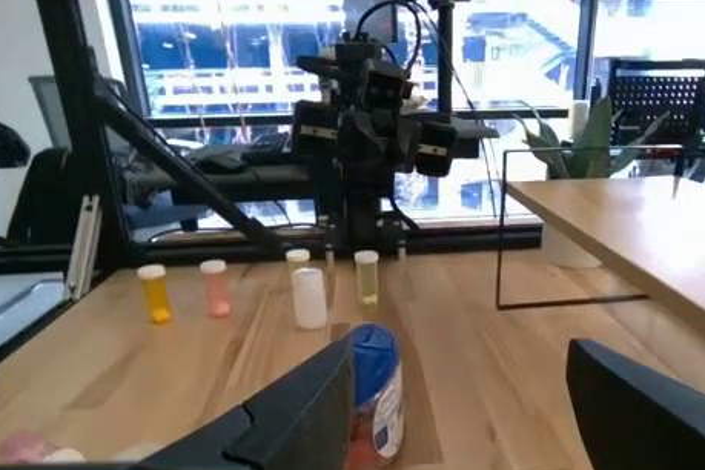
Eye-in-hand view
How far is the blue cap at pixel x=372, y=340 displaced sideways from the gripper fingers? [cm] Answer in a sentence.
The left/right displacement of the blue cap at pixel x=372, y=340 relative to the tool tip is 4.3 cm to the left.
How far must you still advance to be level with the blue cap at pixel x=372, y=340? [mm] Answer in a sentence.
The approach depth from the fingertips to the blue cap at pixel x=372, y=340 is about 192 mm.
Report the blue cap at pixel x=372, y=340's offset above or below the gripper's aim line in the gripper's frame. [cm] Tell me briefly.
Go 9.8 cm down.
